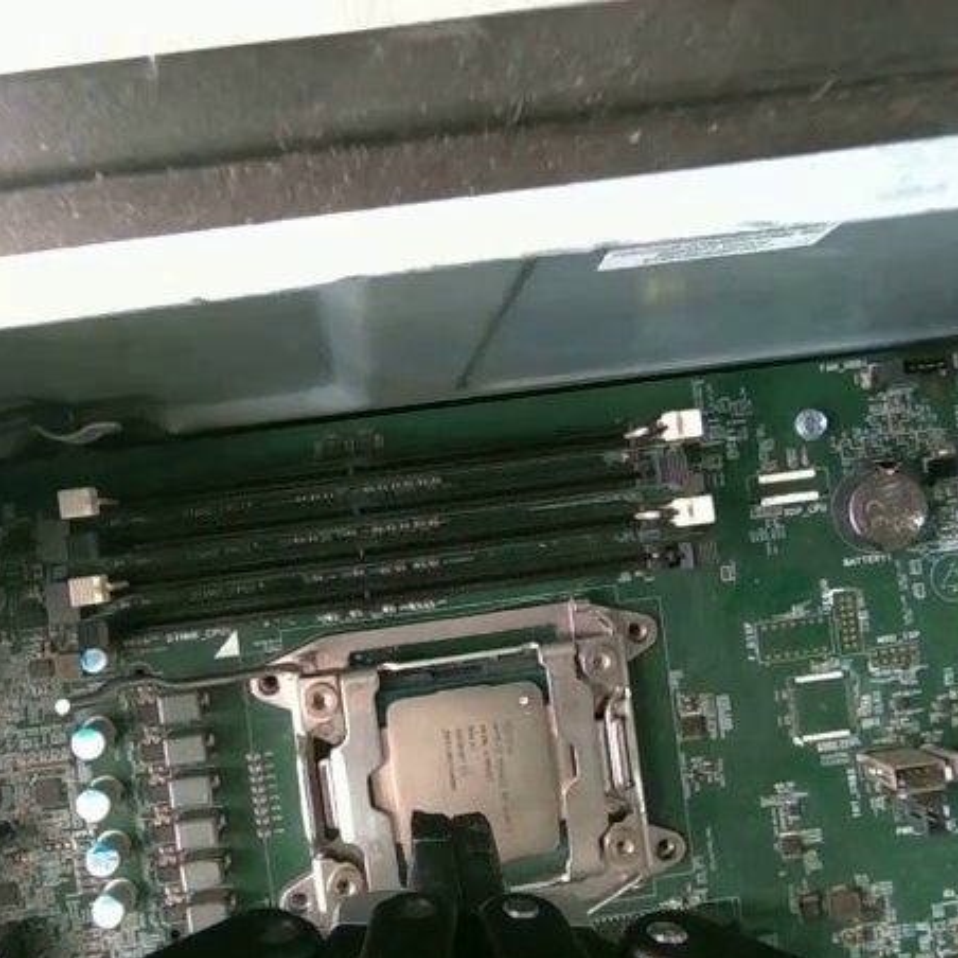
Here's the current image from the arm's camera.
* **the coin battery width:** 2.3 cm
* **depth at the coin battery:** 20.9 cm
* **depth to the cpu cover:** 20.8 cm
